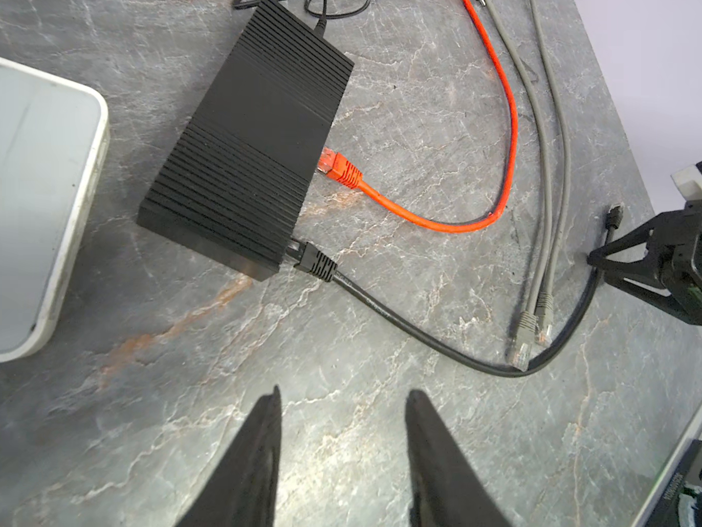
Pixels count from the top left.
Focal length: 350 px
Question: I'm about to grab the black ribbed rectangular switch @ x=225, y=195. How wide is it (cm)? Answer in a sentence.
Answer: To grasp the black ribbed rectangular switch @ x=225, y=195, the gripper must open about 6.5 centimetres.

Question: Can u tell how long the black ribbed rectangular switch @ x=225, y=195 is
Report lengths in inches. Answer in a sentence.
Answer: The overall length of the black ribbed rectangular switch @ x=225, y=195 works out to 5.6 inches.

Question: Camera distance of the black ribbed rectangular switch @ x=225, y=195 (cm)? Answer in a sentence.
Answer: From the viewpoint of this photo, the black ribbed rectangular switch @ x=225, y=195 is 16.2 centimetres away.

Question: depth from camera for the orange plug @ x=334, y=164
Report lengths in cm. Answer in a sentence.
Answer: Looking through the camera, the orange plug @ x=334, y=164 is about 21.2 centimetres away.

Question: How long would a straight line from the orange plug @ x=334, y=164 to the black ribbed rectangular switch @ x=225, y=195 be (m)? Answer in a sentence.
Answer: From the orange plug @ x=334, y=164 to the black ribbed rectangular switch @ x=225, y=195 it is 0.074 metres.

